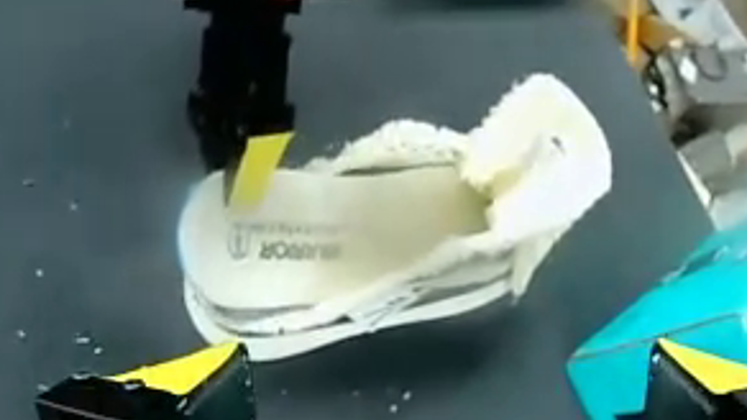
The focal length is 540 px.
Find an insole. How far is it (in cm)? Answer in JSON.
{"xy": [326, 234], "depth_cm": 26.7}
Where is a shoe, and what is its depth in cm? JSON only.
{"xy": [433, 221], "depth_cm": 29.9}
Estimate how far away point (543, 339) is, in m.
0.378
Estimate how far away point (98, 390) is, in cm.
6.7
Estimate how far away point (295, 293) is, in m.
0.252
